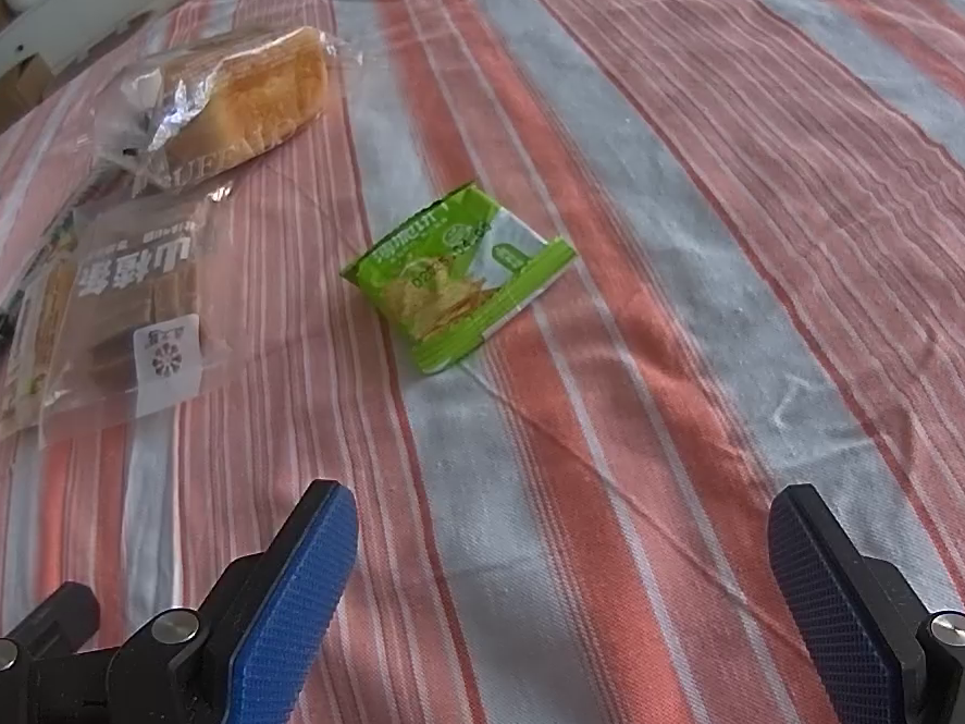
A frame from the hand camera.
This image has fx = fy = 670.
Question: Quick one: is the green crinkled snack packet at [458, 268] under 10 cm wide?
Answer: yes

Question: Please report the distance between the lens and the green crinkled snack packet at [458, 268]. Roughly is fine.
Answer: 8 in

